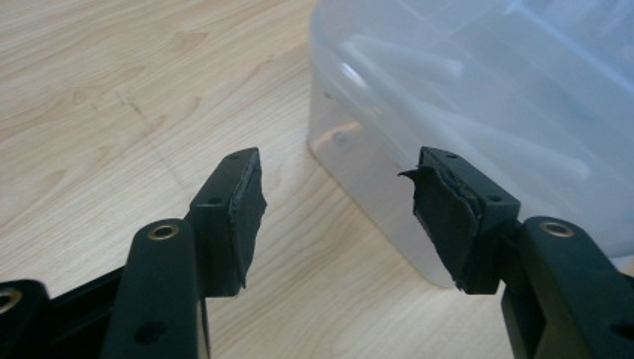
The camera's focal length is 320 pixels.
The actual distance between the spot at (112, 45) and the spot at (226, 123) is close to 5 inches.
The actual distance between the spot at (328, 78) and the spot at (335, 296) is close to 6 inches.
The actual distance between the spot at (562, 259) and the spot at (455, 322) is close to 7 inches.
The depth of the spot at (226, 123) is 11 inches.
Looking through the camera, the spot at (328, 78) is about 7 inches away.
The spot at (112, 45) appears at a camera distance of 12 inches.
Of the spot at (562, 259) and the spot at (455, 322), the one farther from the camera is the spot at (455, 322).
